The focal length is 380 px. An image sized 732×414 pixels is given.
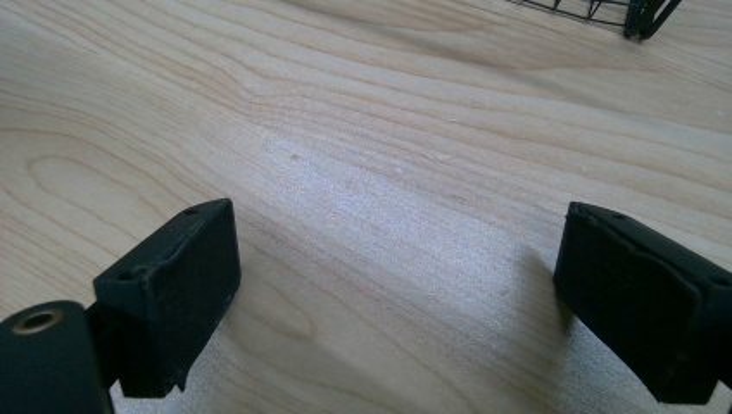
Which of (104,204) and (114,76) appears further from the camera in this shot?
(114,76)

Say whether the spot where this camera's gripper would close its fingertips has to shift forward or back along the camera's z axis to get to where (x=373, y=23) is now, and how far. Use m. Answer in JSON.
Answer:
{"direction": "forward", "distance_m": 0.032}

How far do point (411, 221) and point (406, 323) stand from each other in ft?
0.093

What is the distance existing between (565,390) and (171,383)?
85 millimetres

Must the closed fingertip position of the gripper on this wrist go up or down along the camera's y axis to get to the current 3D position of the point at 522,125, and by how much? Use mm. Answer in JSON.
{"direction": "up", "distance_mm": 33}

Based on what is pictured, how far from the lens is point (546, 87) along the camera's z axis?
13.0 cm

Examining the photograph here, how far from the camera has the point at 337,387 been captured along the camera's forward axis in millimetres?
89

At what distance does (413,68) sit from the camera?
0.134 meters

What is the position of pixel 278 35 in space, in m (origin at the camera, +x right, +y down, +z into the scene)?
(-0.033, -0.065, 0.141)

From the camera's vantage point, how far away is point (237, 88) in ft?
0.425

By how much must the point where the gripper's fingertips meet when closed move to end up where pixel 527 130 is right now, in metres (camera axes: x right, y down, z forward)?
(0.044, -0.031, 0.009)

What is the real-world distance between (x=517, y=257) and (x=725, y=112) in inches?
3.69

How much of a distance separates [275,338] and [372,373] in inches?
1.00

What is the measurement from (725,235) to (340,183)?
0.111 meters

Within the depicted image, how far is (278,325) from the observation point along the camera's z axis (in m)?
0.095

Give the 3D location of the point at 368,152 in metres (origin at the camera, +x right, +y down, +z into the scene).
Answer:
(0.001, -0.017, 0.118)

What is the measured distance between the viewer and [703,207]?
0.110 meters

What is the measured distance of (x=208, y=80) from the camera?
13.1cm

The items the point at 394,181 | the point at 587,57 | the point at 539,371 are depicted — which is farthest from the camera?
the point at 587,57

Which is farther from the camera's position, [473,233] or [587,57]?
[587,57]

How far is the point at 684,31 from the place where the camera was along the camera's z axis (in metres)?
0.142

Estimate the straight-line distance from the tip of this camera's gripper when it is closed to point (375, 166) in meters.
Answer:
0.020

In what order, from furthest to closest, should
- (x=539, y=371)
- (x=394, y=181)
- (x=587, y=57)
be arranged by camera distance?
(x=587, y=57)
(x=394, y=181)
(x=539, y=371)

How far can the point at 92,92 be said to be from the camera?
0.129 meters

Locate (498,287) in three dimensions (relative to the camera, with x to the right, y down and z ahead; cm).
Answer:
(3.5, 2.1, 9.9)

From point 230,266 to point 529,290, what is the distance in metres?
0.076

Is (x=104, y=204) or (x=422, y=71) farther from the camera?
(x=422, y=71)
